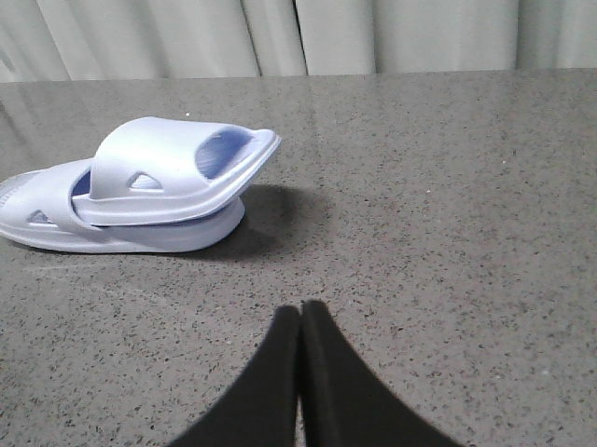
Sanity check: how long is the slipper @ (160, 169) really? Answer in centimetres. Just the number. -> 12.2
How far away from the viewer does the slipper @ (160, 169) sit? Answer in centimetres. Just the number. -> 31.5
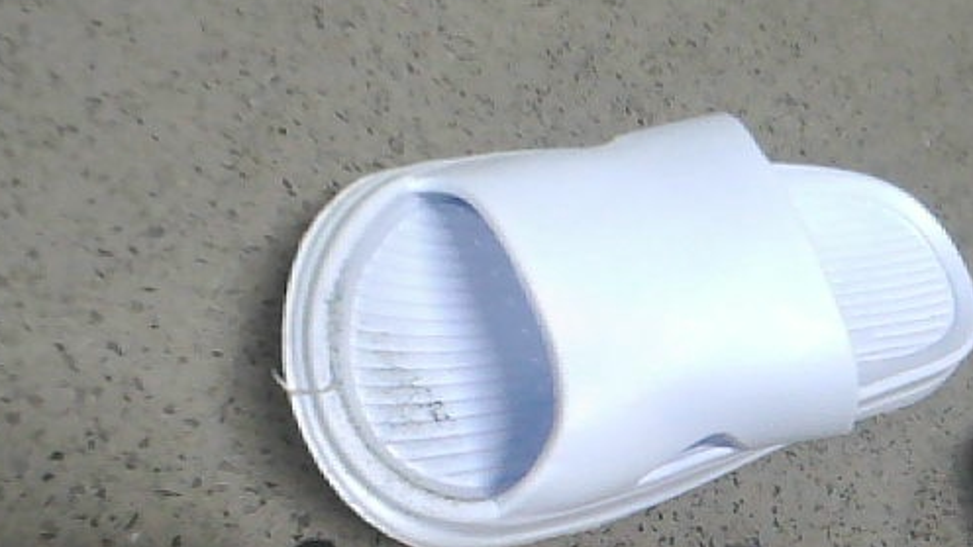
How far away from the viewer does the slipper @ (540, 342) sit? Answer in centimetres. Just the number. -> 21.0
